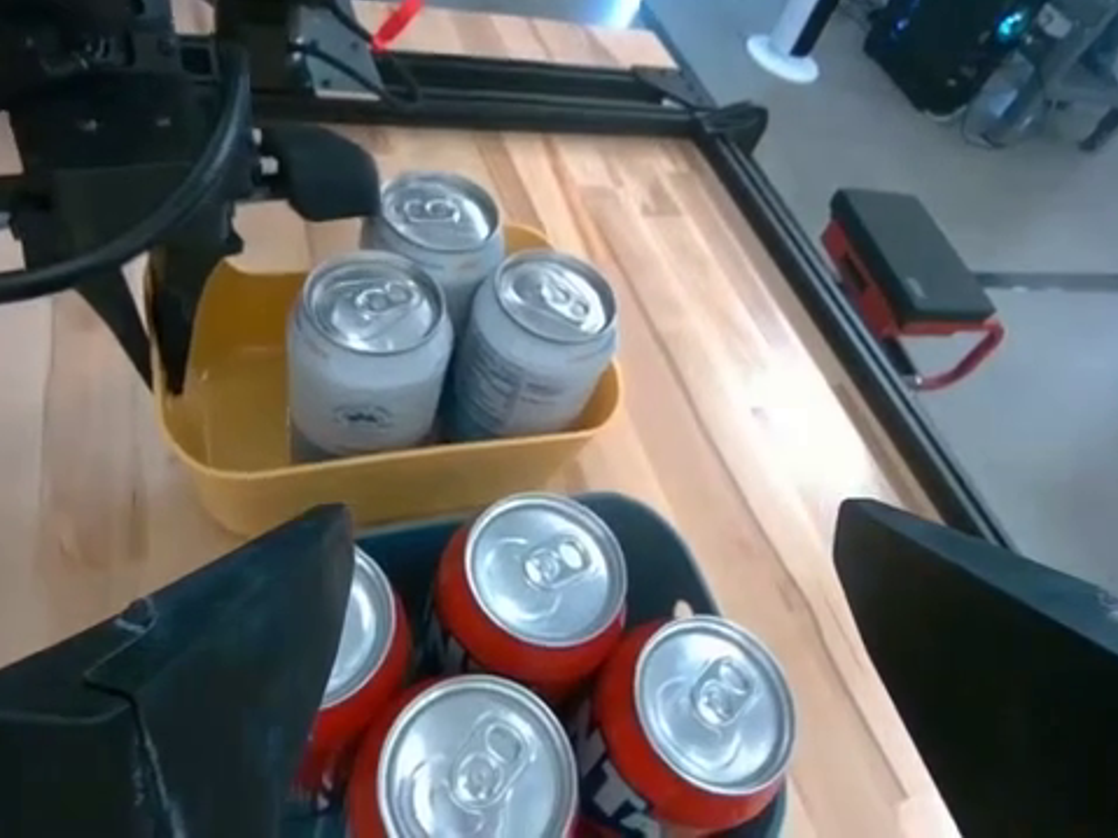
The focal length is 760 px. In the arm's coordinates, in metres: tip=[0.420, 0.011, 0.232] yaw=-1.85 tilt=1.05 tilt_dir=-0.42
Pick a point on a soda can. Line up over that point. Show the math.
Soda can: at (465, 771)
Spot straight below the gripper: (477, 759)
Error right in the picture ≈ -0.002 m
Error up in the picture ≈ -0.003 m
Picture right, in the arm's axes = (cos(yaw), sin(yaw)) = (cos(-1.85), sin(-1.85)) = (-0.276, -0.961)
Picture up, in the arm's axes = (-sin(yaw), cos(yaw)) = (0.961, -0.276)
Move = error right × picture right + error up × picture up = -0.002 × (-0.276, -0.961) + (-0.003) × (0.961, -0.276) = (-0.002, 0.003) m
Goal = tip + move = (0.420, 0.011) + (-0.002, 0.003) = (0.418, 0.014) m
Distance to move = √((-0.002)² + 0.003²) = 0.004 m
Lined up before moving (within 0.02 m)? 0.004 < 0.02, so yes
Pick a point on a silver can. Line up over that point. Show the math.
Silver can: at (367, 323)
Spot straight below the gripper: (477, 759)
Error right in the picture ≈ -0.050 m
Error up in the picture ≈ 0.153 m
Picture right, in the arm's axes = (cos(yaw), sin(yaw)) = (cos(-1.85), sin(-1.85)) = (-0.276, -0.961)
Picture up, in the arm's axes = (-sin(yaw), cos(yaw)) = (0.961, -0.276)
Move = error right × picture right + error up × picture up = -0.050 × (-0.276, -0.961) + 0.153 × (0.961, -0.276) = (0.161, 0.006) m
Goal = tip + move = (0.420, 0.011) + (0.161, 0.006) = (0.581, 0.017) m
Distance to move = √(0.161² + 0.006²) = 0.161 m
Lined up before moving (within 0.02 m)? 0.161 ≥ 0.02, so no
